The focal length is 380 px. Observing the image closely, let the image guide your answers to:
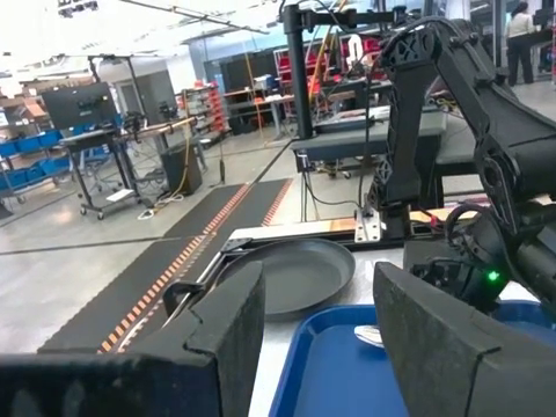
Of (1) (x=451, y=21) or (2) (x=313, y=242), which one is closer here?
(1) (x=451, y=21)

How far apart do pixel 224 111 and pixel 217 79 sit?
1.623 ft

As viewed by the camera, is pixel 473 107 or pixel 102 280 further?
pixel 102 280

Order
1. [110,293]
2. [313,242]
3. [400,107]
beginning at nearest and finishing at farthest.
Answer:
[400,107] → [313,242] → [110,293]

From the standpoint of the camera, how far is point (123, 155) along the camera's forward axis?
4.944m

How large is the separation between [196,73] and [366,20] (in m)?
5.039

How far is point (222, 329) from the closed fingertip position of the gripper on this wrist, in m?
0.049

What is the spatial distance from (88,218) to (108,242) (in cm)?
122.7

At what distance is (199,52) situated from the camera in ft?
18.940

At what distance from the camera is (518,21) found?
4935 millimetres

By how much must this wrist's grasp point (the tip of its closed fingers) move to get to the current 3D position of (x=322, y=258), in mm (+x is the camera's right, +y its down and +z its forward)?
(78, 82, 651)

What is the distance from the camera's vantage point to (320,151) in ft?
4.092

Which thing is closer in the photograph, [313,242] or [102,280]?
[313,242]

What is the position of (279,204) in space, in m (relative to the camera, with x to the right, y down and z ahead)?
(0.018, -0.040, 3.832)

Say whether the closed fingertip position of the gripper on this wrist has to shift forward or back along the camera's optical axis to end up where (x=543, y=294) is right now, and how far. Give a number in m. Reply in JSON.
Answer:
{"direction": "forward", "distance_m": 0.217}

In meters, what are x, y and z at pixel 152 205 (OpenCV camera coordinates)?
(-1.570, -0.035, 4.718)

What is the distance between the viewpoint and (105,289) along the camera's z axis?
2884mm

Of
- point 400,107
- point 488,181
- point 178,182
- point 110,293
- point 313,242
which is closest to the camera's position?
point 488,181

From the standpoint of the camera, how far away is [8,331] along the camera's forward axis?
2.602m

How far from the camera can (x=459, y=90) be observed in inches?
15.60

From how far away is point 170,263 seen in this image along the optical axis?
3081mm

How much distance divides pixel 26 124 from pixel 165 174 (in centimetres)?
226.2

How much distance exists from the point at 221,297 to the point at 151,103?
6.013 meters

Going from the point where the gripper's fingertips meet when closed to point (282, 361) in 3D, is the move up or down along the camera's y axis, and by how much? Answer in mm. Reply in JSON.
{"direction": "down", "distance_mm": 195}

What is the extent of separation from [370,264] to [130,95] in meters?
5.647

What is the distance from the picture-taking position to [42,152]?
5619 mm

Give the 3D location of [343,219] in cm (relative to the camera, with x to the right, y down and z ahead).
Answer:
(16.0, 2.7, 91.8)
